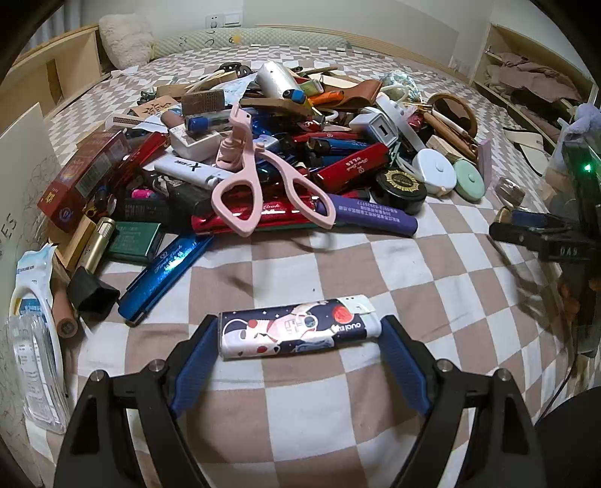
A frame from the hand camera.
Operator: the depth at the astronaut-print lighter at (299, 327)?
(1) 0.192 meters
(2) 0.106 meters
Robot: 2
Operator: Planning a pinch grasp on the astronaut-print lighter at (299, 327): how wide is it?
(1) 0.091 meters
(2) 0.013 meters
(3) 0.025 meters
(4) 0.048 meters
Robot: 3
